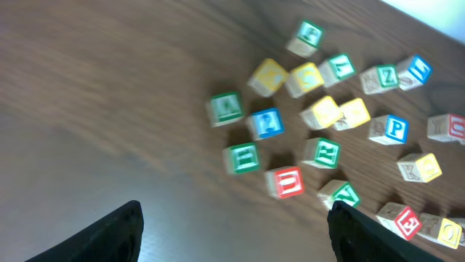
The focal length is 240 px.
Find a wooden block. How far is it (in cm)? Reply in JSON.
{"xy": [285, 181], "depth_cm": 26.0}
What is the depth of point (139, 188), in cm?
26.1
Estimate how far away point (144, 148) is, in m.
0.268
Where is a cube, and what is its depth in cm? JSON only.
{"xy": [388, 126], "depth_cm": 29.4}
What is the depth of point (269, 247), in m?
0.278
